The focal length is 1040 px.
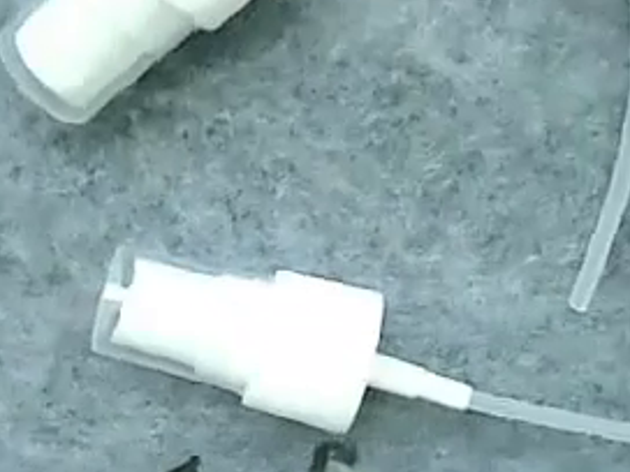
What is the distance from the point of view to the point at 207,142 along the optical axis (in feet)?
0.524

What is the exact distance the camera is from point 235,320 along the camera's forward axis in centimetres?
16.2

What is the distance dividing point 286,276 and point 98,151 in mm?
35

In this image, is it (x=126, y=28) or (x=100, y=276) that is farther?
(x=100, y=276)

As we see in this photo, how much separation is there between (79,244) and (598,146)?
0.264ft

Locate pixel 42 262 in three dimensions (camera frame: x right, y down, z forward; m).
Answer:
(-0.044, 0.004, 0.165)

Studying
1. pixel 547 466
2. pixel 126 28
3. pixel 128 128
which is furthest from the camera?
pixel 547 466

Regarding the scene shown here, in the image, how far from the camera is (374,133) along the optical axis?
0.525 feet

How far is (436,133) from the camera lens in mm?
160

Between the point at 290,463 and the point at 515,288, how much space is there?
48mm

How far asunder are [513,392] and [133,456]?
0.065 meters

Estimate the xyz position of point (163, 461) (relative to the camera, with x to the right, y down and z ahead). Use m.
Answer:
(-0.026, 0.039, 0.177)

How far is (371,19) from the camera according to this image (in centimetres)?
15.5

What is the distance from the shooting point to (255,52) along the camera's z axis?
6.14 inches

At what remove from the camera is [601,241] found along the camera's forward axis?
166 millimetres

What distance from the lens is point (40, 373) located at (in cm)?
17.1

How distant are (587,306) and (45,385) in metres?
0.090

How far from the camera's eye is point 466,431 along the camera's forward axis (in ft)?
0.579

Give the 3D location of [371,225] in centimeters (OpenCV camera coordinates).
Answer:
(0.9, -0.2, 16.4)

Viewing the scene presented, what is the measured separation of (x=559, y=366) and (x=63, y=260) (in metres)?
0.082

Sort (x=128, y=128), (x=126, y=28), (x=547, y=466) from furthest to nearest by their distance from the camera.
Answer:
(x=547, y=466) → (x=128, y=128) → (x=126, y=28)

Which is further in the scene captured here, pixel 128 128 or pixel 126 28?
pixel 128 128

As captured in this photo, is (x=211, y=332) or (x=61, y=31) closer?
(x=61, y=31)
